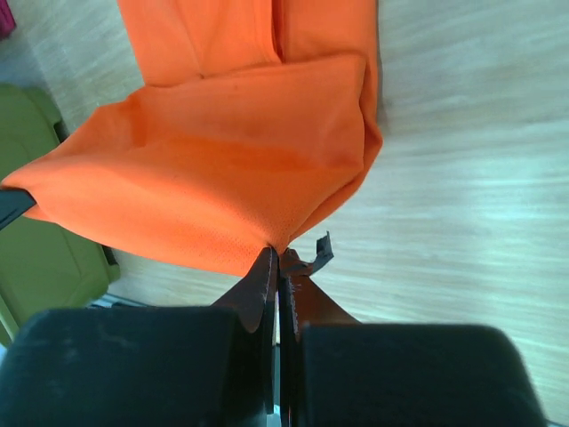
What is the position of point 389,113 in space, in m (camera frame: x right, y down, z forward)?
(0.068, -0.066, 0.228)

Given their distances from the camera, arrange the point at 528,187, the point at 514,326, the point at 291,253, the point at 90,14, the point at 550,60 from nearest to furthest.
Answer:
the point at 291,253 < the point at 550,60 < the point at 528,187 < the point at 514,326 < the point at 90,14

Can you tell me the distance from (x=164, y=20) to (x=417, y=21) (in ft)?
0.64

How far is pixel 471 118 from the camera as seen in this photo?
0.665 feet

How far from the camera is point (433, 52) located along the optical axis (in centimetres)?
20.0

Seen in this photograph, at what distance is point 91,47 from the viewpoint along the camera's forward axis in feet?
1.25

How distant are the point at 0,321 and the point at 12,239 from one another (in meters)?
0.10

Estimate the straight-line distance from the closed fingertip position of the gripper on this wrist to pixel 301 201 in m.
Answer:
0.03

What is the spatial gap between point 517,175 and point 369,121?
0.303 ft

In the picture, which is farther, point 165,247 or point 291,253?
point 165,247

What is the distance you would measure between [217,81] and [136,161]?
103mm

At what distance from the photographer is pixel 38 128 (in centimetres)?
46.3

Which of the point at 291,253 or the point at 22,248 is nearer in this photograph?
the point at 291,253

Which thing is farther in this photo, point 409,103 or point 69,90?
point 69,90

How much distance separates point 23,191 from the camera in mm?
255

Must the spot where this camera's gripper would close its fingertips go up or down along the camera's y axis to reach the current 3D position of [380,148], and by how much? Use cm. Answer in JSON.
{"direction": "up", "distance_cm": 6.0}

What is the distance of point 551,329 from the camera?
0.742 feet

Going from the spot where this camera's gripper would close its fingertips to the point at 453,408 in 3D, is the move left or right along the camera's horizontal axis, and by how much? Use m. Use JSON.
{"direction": "right", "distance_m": 0.017}

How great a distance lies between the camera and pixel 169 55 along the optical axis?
0.29 metres

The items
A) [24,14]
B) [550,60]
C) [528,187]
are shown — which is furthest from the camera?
[24,14]

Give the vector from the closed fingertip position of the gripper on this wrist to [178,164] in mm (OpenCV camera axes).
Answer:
(-59, -46, 50)

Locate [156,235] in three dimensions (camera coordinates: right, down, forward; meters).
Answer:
(-0.073, 0.013, 0.198)

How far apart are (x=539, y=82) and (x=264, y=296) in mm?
186

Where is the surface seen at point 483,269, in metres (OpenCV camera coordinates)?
(0.134, 0.039, 0.235)

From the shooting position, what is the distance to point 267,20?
0.751ft

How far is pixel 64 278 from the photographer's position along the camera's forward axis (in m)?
0.50

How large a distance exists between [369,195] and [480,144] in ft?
0.27
